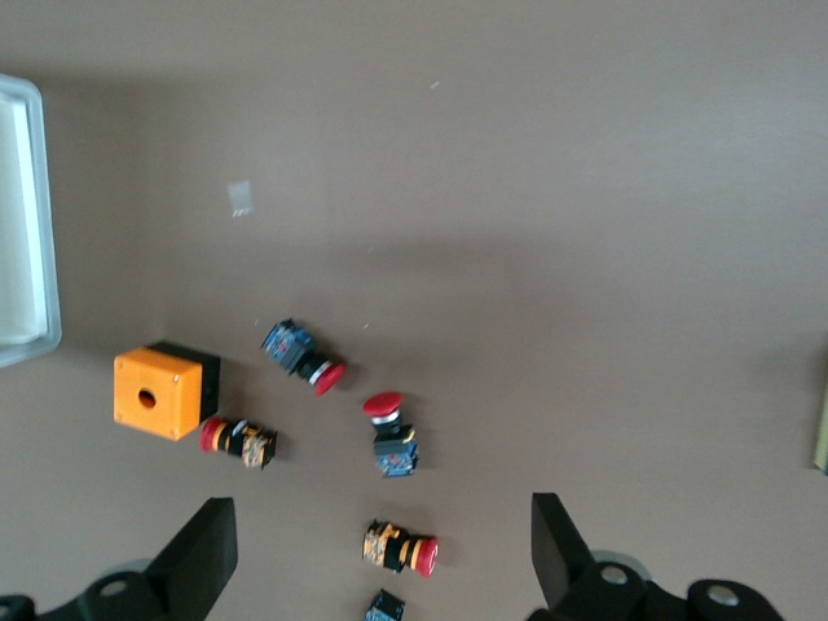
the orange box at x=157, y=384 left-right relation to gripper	left
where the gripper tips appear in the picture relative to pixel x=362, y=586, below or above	above
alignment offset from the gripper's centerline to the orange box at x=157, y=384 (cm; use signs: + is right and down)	-24.9, 3.5
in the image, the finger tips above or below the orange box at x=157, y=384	below
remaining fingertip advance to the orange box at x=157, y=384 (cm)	32.8
